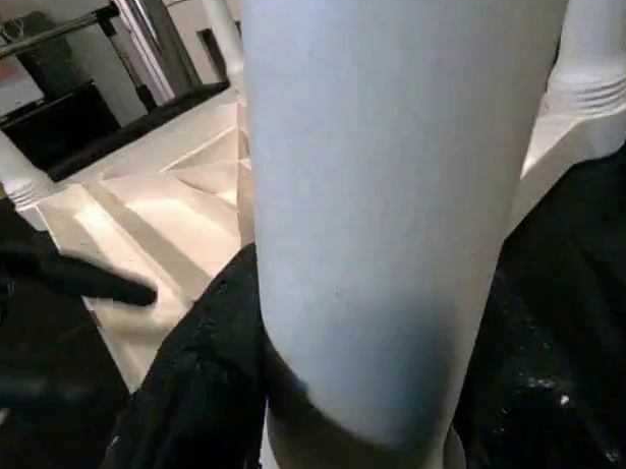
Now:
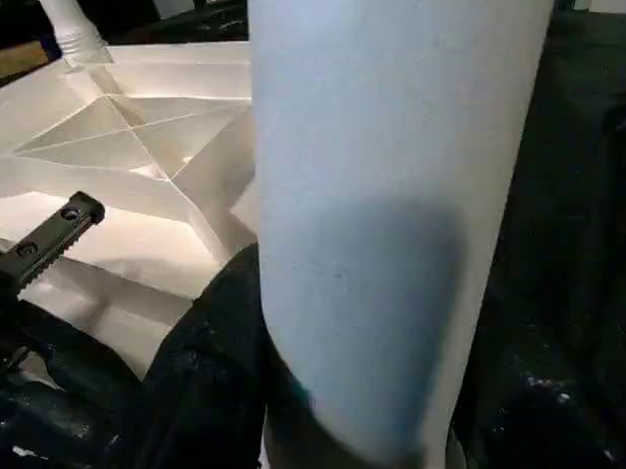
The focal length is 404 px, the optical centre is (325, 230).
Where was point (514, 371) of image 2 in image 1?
on the gripper
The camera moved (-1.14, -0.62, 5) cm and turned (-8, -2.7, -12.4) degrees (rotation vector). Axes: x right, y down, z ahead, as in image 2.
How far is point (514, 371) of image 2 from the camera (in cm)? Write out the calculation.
Same point in image 1: it moves with the camera, so can't triangulate
Depth ≈ 6.5 cm
